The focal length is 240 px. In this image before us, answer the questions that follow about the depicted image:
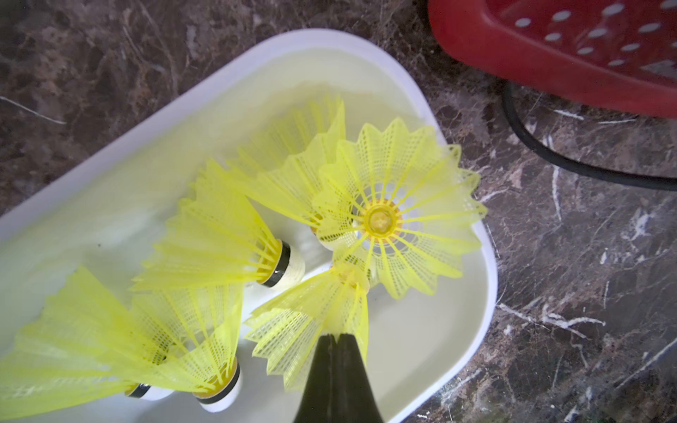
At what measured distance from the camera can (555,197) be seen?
199 mm

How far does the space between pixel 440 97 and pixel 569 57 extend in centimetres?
6.8

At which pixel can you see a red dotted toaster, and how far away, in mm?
(586, 55), 133 mm

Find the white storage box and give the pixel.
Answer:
(487,293)

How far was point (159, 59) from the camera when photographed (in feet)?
0.428

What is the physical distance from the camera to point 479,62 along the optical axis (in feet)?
0.479

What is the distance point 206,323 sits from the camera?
0.394ft

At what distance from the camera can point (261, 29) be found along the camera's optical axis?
0.452 feet

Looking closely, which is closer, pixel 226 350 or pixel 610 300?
pixel 226 350

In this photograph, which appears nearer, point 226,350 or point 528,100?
point 226,350

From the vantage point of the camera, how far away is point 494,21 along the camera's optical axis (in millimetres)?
124

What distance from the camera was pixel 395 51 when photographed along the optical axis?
0.506 ft

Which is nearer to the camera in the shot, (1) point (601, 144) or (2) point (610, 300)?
(1) point (601, 144)

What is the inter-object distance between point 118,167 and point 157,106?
0.074 m

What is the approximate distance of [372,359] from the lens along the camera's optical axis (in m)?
0.151

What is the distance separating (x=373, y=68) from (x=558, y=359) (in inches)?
12.22

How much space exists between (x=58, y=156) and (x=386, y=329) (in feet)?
0.694

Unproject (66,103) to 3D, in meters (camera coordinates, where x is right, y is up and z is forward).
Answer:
(-0.143, 0.054, 0.125)

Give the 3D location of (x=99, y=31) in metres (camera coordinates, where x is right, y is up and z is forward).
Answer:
(-0.123, 0.088, 0.123)
